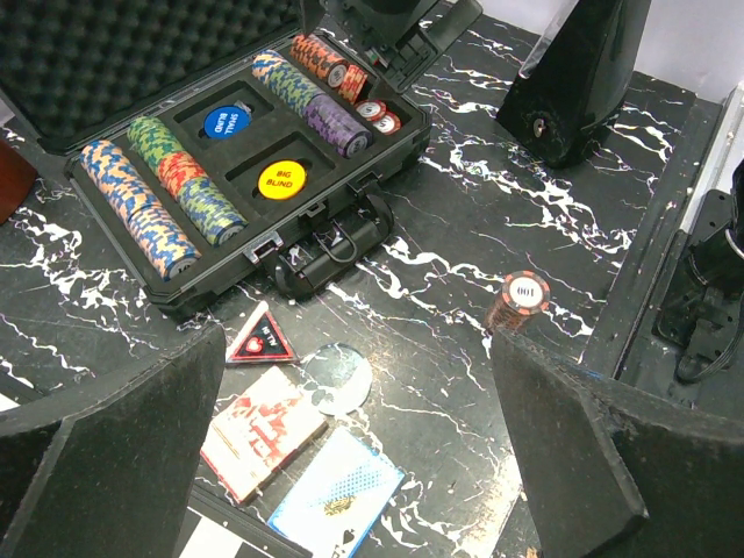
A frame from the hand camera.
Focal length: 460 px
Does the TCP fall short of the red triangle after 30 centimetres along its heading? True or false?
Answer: False.
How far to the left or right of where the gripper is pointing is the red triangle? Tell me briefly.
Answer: From here, 9.4 centimetres left.
